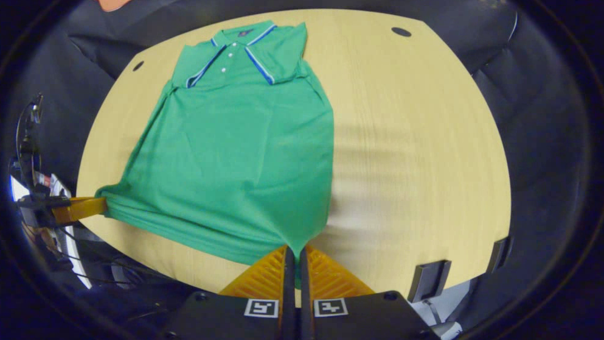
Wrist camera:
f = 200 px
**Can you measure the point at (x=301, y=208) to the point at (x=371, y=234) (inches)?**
3.8 in

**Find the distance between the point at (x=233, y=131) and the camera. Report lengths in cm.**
27.0 cm

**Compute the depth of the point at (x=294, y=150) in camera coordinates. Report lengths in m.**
0.254 m

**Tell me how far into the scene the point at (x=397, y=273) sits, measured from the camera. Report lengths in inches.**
7.9 in

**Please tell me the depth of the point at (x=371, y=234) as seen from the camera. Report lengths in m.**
0.220 m

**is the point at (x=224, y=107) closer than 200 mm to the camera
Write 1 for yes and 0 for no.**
0

